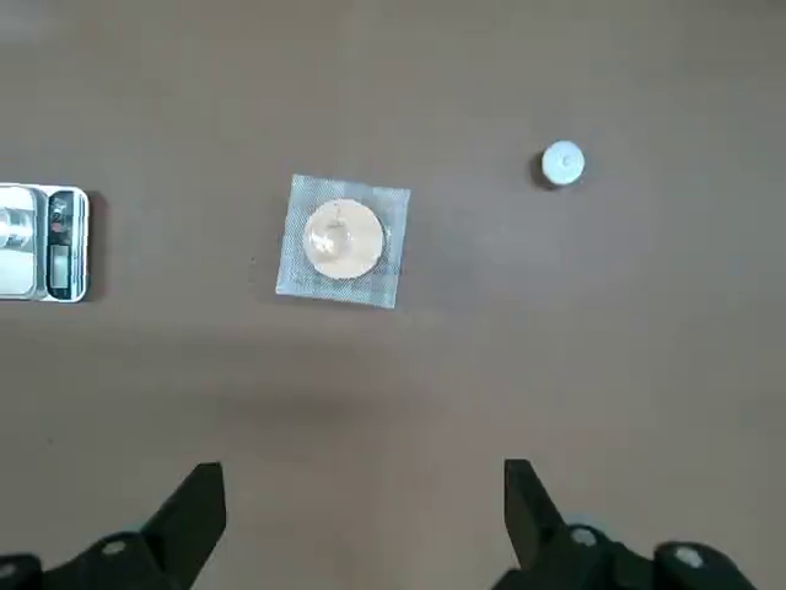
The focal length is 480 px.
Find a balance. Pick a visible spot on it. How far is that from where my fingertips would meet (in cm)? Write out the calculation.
Where the fingertips would meet: pixel (368, 463), depth ≈ 15.6 cm
Balance: pixel (46, 241), depth ≈ 61.0 cm
Ahead = object depth − fingertip depth = 61.0 − 15.6 = 45.4 cm
Right of the fingertips ≈ -44.3 cm
Down from the fingertips ≈ -12.7 cm
Total distance = √(ahead² + right² + down²) = √(45.4² + (-44.3)² + (-12.7)²) = 64.7 cm
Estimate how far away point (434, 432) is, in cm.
63.6
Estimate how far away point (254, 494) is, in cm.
64.3
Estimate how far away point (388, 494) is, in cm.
64.0
